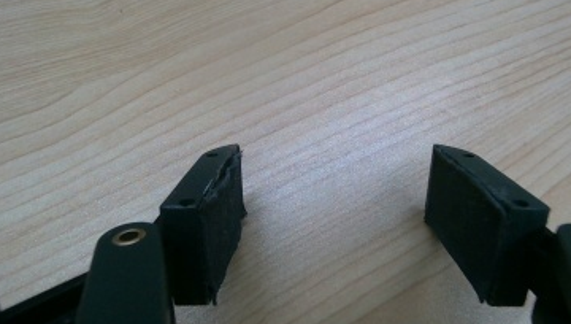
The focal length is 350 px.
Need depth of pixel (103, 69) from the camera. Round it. It's about 14 cm away.
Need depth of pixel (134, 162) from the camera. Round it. It's about 12 cm away.
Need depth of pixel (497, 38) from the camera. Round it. It's about 14 cm away.
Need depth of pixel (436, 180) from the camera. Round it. It's about 9 cm away.
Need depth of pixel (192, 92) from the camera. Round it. It's about 13 cm away.
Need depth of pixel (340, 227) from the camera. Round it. It's about 11 cm away.
